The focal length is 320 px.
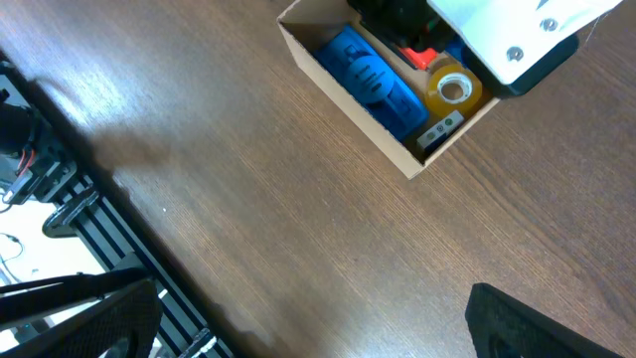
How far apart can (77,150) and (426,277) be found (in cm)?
47.5

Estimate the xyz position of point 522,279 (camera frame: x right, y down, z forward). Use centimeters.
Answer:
(21.6, 10.6, 33.3)

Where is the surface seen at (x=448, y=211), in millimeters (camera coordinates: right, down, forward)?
(146, 37, 352)

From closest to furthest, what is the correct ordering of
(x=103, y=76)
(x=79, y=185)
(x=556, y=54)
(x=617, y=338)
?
(x=556, y=54) < (x=617, y=338) < (x=79, y=185) < (x=103, y=76)

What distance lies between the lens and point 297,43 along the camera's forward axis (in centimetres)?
29.5

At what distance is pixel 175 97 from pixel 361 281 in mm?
327

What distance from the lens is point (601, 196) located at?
330mm

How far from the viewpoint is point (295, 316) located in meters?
0.366

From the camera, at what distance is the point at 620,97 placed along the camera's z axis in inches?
13.30

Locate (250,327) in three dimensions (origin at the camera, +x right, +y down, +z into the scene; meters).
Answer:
(-0.074, 0.174, 0.372)

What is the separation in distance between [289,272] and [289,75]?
238mm

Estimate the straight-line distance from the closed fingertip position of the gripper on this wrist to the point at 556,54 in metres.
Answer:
0.176

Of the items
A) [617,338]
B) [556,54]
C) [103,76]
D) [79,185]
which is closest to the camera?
[556,54]

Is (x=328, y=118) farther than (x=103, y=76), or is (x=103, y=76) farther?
(x=103, y=76)

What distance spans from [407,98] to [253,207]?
21.5cm

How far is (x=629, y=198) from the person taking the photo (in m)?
0.326

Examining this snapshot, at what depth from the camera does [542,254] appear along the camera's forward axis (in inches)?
13.10

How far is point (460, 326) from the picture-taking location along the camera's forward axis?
13.28 inches

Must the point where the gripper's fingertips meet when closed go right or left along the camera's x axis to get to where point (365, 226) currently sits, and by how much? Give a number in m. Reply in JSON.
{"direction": "right", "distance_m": 0.057}

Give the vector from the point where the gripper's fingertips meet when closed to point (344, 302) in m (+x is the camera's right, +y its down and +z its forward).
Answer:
(0.033, 0.104, 0.264)

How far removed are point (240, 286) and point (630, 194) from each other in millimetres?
427

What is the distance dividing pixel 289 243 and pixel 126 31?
0.370m

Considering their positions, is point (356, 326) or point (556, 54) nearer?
point (556, 54)

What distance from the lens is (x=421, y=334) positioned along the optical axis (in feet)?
1.124

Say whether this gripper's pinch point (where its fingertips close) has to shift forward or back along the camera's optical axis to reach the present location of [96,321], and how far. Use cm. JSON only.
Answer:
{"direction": "back", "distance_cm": 2.7}

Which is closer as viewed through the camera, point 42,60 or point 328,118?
point 328,118

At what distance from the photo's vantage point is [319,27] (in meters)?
0.352
